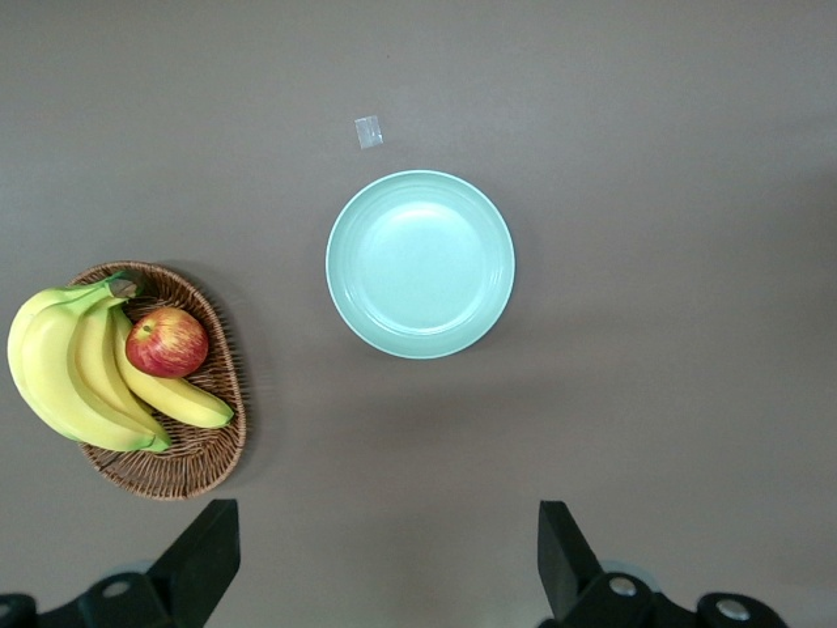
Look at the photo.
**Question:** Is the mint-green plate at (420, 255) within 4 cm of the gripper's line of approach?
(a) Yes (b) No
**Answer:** b

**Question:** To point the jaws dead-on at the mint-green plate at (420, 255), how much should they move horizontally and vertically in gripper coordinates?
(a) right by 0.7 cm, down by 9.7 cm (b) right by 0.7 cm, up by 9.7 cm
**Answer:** b

